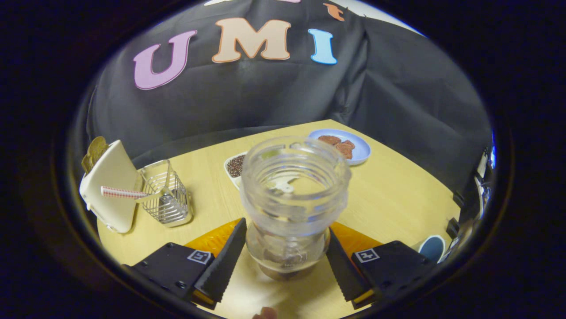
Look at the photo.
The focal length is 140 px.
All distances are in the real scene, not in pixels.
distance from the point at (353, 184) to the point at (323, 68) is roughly 698 millimeters
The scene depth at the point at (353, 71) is 669 millimeters.
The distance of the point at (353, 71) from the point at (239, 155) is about 910 millimeters.
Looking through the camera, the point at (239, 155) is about 360 millimeters away.
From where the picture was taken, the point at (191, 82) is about 368 millimeters away.
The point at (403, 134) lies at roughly 680 millimeters from the camera.
